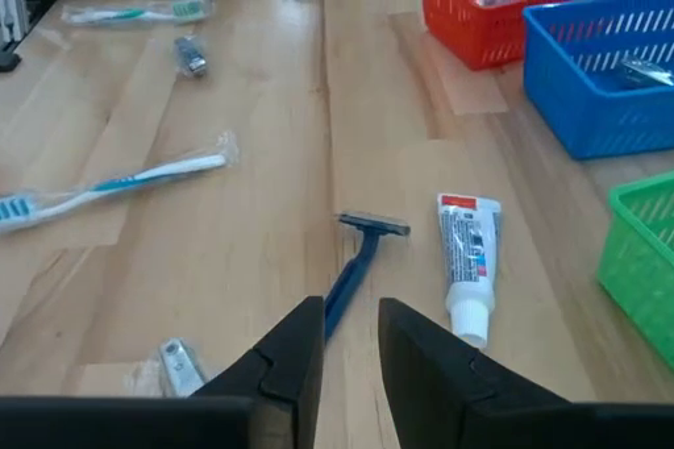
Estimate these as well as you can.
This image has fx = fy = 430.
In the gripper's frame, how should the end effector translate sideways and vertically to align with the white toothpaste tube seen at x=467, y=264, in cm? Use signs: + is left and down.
[-6.4, 3.1]
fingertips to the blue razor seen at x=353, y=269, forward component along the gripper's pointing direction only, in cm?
12.2
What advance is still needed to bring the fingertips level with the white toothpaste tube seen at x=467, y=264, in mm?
101
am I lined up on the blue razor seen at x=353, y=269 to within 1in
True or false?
false
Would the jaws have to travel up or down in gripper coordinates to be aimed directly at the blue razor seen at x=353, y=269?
down
